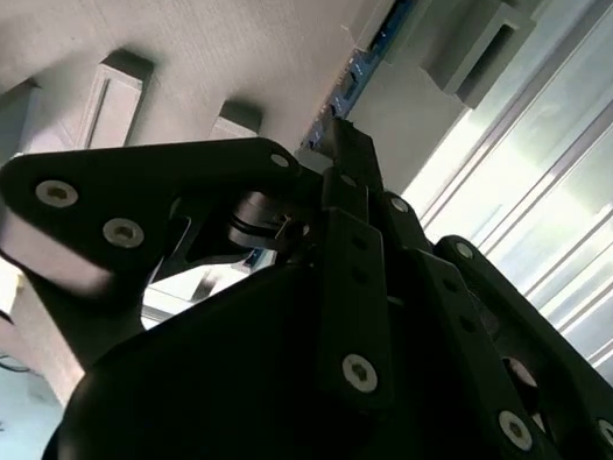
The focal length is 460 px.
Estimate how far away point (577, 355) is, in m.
0.099
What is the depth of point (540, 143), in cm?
20.9
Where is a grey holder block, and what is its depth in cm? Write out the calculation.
Location: (124, 73)
Opposite edges: (90, 96), (135, 111)
Apparent size = √((135 - 90)² + (111 - 96)²) = 47 px
Actual size ≈ 1.7 cm
Depth = focal length · actual size / apparent size = 460 · 1.7 / 47 = 16.6 cm
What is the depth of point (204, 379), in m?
0.063
